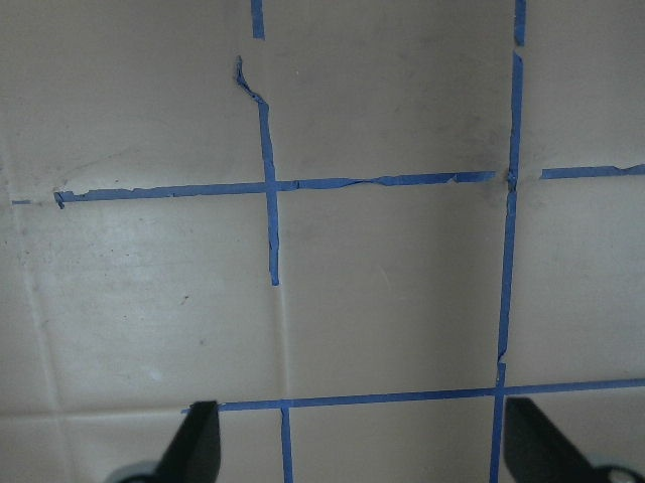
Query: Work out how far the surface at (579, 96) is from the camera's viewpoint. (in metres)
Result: Approximately 0.443 m
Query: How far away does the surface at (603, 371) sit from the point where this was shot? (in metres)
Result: Approximately 0.517 m
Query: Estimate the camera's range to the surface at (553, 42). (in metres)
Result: Approximately 0.431 m
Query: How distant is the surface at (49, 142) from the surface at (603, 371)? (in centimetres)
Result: Approximately 62.2 cm
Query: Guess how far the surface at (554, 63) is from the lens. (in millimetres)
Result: Approximately 435 mm
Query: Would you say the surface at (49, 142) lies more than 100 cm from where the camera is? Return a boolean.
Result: False
